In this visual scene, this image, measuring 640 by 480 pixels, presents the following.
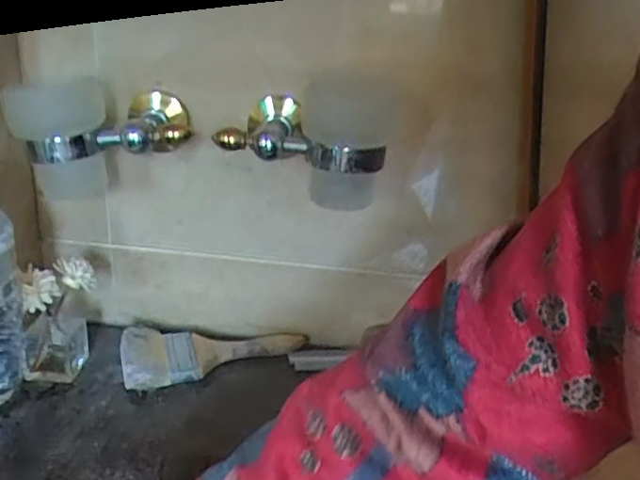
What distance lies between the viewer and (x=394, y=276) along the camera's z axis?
2.233ft

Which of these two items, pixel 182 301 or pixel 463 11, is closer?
pixel 463 11

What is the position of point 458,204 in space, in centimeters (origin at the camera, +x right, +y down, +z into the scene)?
(14.2, -3.6, 65.2)

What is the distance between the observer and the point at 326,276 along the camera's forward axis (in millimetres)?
670

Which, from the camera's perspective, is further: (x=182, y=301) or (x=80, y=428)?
(x=182, y=301)

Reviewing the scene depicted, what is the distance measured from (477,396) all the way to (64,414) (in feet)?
1.42

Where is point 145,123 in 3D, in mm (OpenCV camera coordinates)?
(-154, -102, 562)

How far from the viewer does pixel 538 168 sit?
1.971ft

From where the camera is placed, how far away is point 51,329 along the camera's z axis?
2.038 feet

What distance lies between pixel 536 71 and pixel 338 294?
292 mm

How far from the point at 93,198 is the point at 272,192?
0.18 m

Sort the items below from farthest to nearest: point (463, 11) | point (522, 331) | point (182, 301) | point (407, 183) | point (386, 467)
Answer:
1. point (182, 301)
2. point (407, 183)
3. point (463, 11)
4. point (386, 467)
5. point (522, 331)

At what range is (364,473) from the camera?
33.6 cm

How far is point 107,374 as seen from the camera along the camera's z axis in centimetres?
64.3

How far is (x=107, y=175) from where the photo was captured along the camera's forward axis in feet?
2.00

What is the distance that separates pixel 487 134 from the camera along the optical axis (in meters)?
0.62

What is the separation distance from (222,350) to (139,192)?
0.18 meters

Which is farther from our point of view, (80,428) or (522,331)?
(80,428)

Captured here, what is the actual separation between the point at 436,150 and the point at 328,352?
24.3cm

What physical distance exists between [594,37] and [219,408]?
484 millimetres

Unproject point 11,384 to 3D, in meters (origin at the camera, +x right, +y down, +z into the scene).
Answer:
(-0.288, 0.135, 0.596)

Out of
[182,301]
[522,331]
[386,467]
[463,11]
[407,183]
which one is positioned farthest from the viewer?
[182,301]

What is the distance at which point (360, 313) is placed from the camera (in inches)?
27.39
